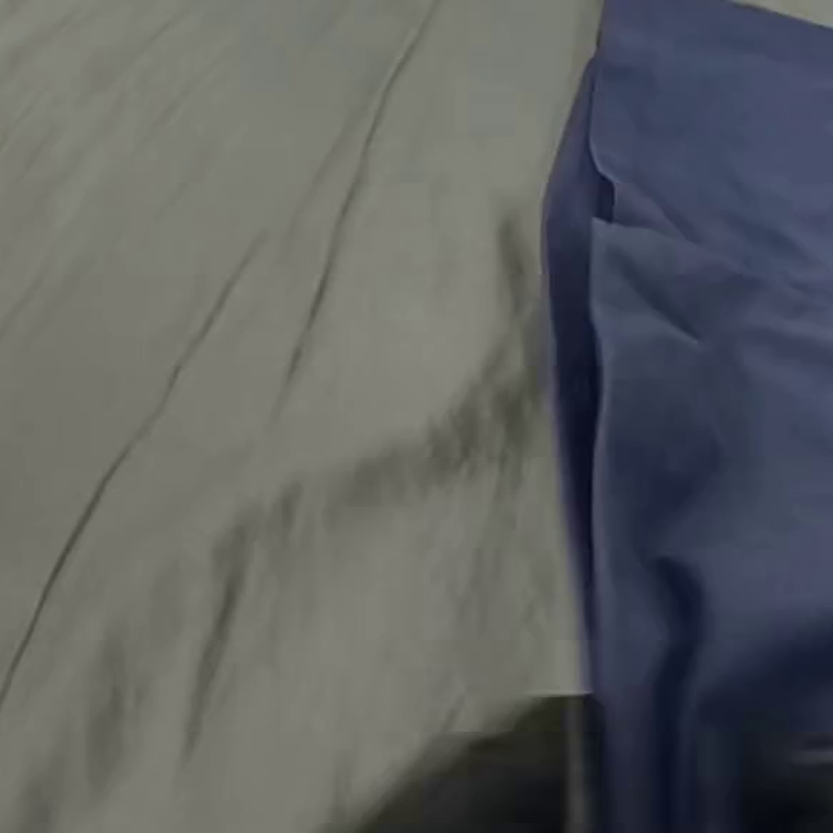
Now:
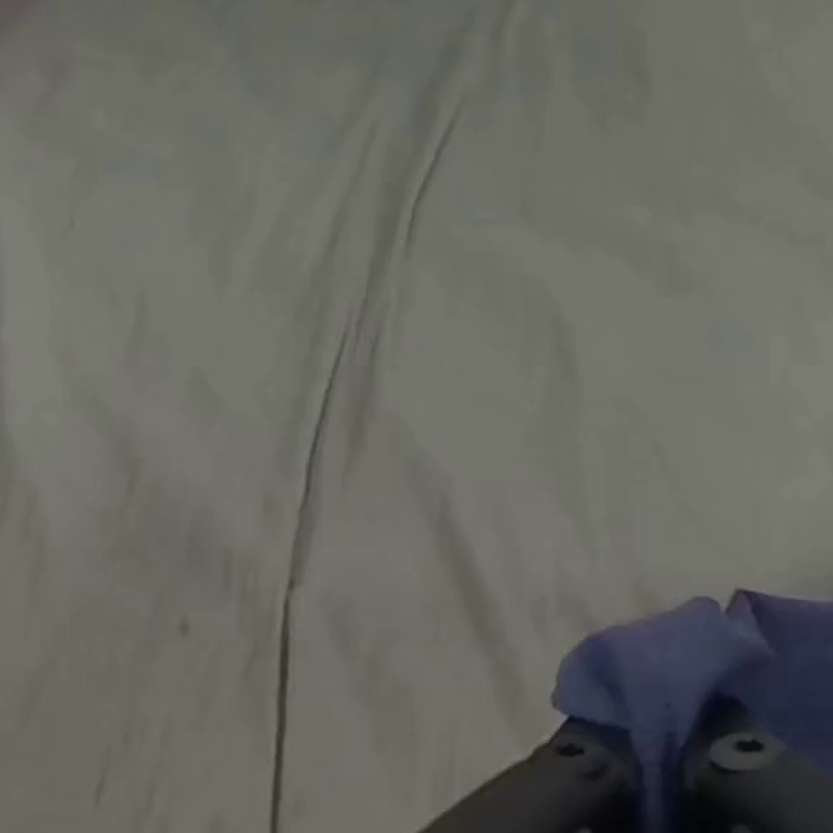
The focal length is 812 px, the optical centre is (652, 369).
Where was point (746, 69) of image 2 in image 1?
out of view
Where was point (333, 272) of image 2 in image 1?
out of view
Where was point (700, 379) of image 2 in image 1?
out of view
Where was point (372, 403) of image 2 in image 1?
out of view
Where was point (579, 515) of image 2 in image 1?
out of view
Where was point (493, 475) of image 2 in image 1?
out of view
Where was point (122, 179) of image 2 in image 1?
out of view
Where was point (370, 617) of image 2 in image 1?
out of view
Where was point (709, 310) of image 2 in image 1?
out of view
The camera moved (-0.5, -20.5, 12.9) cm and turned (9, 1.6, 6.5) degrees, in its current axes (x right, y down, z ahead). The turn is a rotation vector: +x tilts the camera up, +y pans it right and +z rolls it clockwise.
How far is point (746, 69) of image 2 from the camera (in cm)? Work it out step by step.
Match in image 1: out of view, so can't triangulate
Depth by eye ~ 48.6 cm
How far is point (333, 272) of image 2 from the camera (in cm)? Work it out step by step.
Match in image 1: out of view, so can't triangulate
Depth by eye ~ 33.0 cm
